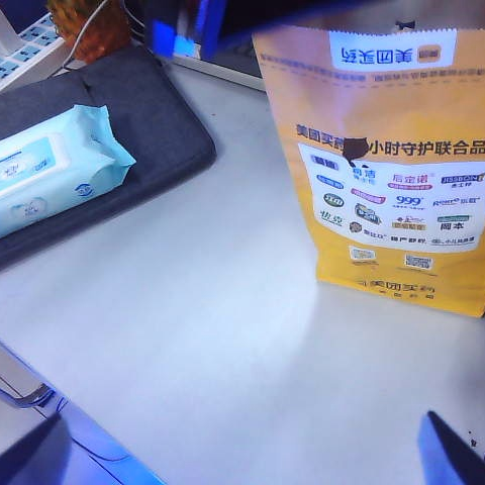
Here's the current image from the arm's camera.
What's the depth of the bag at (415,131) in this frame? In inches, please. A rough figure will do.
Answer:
9
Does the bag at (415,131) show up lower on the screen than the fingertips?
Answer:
No
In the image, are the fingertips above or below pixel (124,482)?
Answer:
Above
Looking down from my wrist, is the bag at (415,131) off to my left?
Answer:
No
